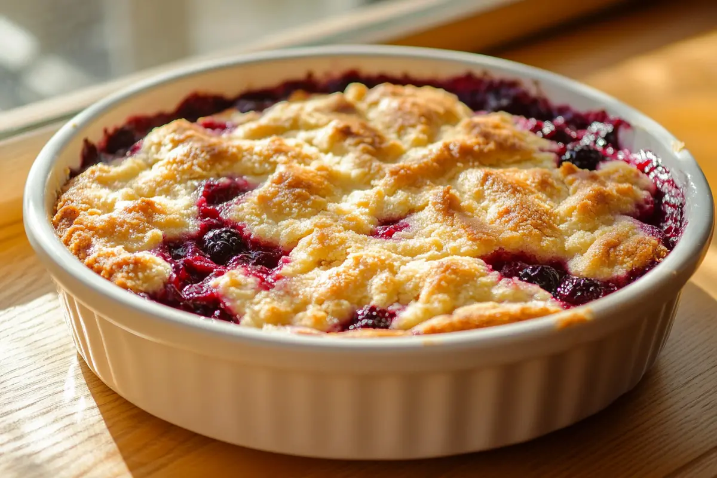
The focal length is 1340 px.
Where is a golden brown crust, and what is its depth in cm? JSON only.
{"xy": [350, 200], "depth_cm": 53.1}
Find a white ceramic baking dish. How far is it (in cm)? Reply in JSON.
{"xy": [365, 372], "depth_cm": 42.8}
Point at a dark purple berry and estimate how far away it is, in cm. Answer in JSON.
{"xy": [371, 318], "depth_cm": 46.7}
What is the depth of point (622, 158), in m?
0.574
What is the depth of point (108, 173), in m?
0.542
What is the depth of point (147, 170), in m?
0.551
